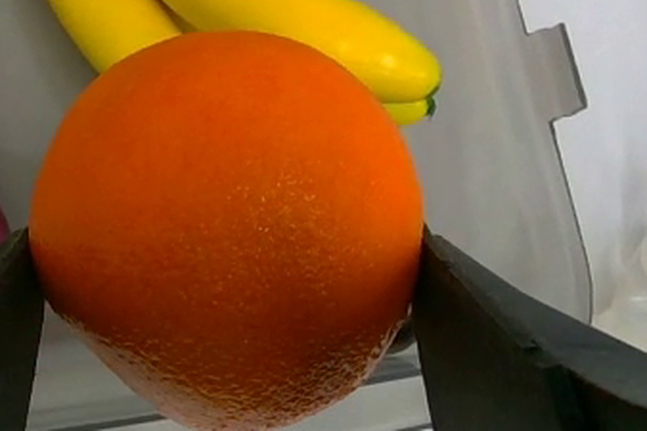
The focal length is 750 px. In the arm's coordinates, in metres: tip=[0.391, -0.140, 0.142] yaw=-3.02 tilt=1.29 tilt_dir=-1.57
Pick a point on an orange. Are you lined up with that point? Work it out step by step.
Orange: at (228, 198)
Where the gripper would land, going straight down: (236, 258)
Gap right in the picture ≈ -0.014 m
Gap up in the picture ≈ 0.000 m
Picture right, in the arm's axes = (cos(yaw), sin(yaw)) = (cos(-3.02), sin(-3.02)) = (-0.993, -0.121)
Picture up, in the arm's axes = (-sin(yaw), cos(yaw)) = (0.121, -0.993)
Move = gap right × picture right + gap up × picture up = -0.014 × (-0.993, -0.121) + 0.000 × (0.121, -0.993) = (0.014, 0.002) m
Target = tip + move = (0.391, -0.140) + (0.014, 0.002) = (0.405, -0.138) m
Distance to move = √(0.014² + 0.002²) = 0.014 m
Lined up (within 0.02 m)? 0.014 < 0.02, so yes
